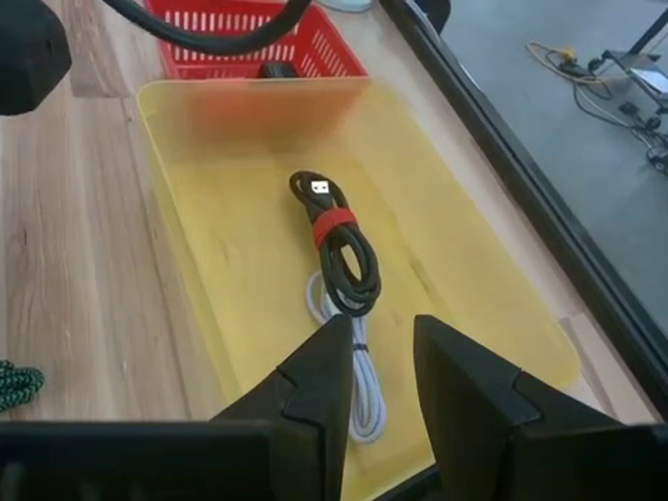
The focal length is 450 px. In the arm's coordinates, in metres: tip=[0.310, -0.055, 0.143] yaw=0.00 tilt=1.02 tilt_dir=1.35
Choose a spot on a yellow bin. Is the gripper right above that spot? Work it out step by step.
Yellow bin: pixel (238, 131)
Spot straight below the gripper: (260, 461)
Gap right in the image: about -0.044 m
Gap up in the image: about 0.218 m
Image right, in the arm's axes = (cos(yaw), sin(yaw)) = (cos(0.00), sin(0.00)) = (1.000, 0.000)
Image up, in the arm's axes = (-sin(yaw), cos(yaw)) = (0.000, 1.000)
Move = gap right * image right + gap up * image up = -0.044 * (1.000, 0.000) + 0.218 * (0.000, 1.000) = (-0.044, 0.218) m
Goal = tip + move = (0.310, -0.055) + (-0.044, 0.218) = (0.266, 0.163) m
Distance to move = sqrt((-0.044)^2 + 0.218^2) = 0.222 m
Lined up (within 0.02 m)? 0.222 >= 0.02, so no
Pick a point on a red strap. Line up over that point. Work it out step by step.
Red strap: pixel (334, 216)
Spot straight below the gripper: (260, 461)
Gap right in the image: about 0.026 m
Gap up in the image: about 0.142 m
Image right, in the arm's axes = (cos(yaw), sin(yaw)) = (cos(0.00), sin(0.00)) = (1.000, 0.000)
Image up, in the arm's axes = (-sin(yaw), cos(yaw)) = (0.000, 1.000)
Move = gap right * image right + gap up * image up = 0.026 * (1.000, 0.000) + 0.142 * (0.000, 1.000) = (0.026, 0.142) m
Goal = tip + move = (0.310, -0.055) + (0.026, 0.142) = (0.336, 0.087) m
Distance to move = sqrt(0.026^2 + 0.142^2) = 0.144 m
Already lined up (within 0.02 m)? 0.144 >= 0.02, so no
